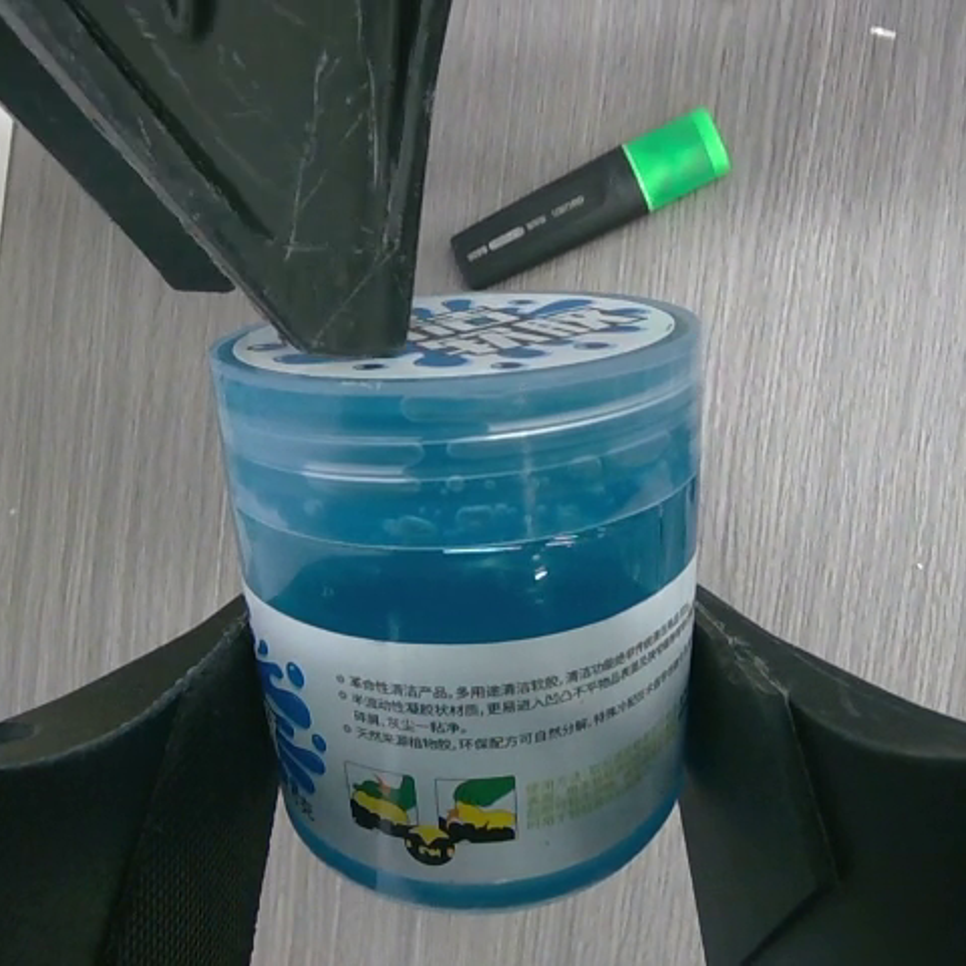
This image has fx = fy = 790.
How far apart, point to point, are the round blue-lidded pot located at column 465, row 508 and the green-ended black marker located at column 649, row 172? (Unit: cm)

24.0 cm

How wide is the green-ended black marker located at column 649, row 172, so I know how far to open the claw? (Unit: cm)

2.5 cm

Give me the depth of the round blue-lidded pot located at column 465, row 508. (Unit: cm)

8.2 cm

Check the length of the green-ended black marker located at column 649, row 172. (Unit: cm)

10.5 cm

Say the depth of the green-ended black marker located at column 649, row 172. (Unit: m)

0.284 m

